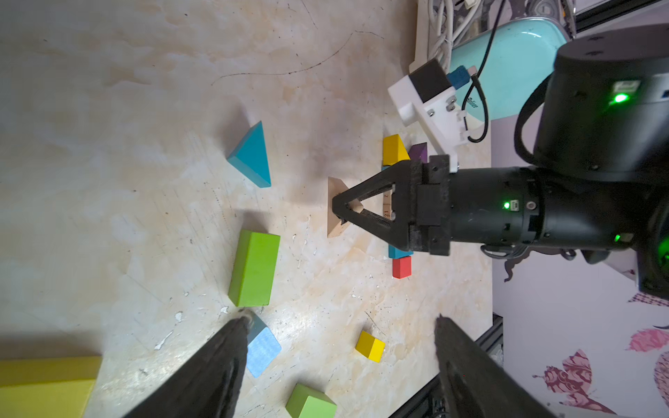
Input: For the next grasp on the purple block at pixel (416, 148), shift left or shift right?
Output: right
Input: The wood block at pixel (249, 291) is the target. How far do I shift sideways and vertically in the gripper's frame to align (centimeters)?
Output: 7.5 to the left and 6.9 down
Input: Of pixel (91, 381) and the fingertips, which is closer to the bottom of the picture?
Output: pixel (91, 381)
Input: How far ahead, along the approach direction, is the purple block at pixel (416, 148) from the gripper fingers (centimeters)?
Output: 33.5
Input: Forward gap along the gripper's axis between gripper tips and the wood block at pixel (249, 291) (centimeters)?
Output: 8.6
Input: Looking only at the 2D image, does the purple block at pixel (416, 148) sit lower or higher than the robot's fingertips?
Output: higher
